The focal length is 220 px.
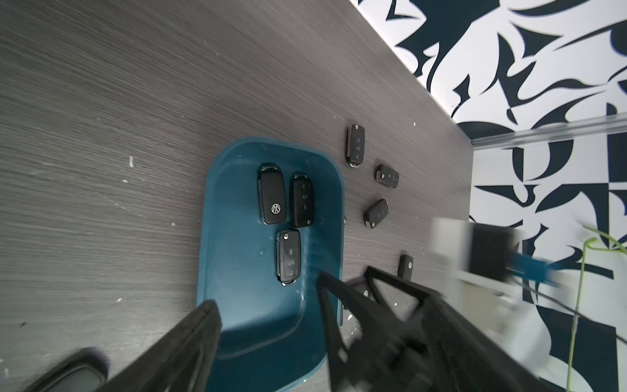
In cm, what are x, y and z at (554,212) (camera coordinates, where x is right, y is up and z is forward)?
(67.9, -6.2, 62.7)

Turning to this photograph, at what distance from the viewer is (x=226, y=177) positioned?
9.99 inches

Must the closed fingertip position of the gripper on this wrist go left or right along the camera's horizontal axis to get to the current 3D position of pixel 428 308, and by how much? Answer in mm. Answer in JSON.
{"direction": "right", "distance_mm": 45}

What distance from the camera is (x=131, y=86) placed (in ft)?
0.691

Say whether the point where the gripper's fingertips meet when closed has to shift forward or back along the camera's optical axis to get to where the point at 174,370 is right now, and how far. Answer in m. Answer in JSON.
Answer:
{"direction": "back", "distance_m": 0.024}

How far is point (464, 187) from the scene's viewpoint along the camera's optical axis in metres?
0.742

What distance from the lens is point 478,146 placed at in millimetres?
796

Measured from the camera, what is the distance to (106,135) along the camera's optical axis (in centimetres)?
19.9

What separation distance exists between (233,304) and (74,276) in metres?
0.140

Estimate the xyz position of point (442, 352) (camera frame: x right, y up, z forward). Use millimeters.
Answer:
(46, -57, 81)

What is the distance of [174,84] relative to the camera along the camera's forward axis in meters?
0.232

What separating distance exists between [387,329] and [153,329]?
226 millimetres

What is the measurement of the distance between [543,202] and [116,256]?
3.165 feet

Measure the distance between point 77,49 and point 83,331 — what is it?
0.227 meters

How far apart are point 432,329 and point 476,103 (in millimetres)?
733

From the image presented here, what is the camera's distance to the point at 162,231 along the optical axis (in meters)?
0.222

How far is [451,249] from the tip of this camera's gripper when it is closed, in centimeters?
10.0

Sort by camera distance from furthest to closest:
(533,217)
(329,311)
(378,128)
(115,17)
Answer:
1. (533,217)
2. (378,128)
3. (115,17)
4. (329,311)

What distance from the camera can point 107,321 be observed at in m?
0.196

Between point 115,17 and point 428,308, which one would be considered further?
point 115,17

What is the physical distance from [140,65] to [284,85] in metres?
0.163

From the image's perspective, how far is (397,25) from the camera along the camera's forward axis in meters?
0.458

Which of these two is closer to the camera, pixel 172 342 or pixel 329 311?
pixel 172 342

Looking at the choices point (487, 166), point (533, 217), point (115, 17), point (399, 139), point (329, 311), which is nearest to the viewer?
point (329, 311)

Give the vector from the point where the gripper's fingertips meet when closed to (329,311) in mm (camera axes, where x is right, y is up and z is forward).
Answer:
(9, -43, 84)

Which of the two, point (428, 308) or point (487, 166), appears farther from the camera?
point (487, 166)

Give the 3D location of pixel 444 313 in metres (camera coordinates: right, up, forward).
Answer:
(0.046, -0.042, 0.080)
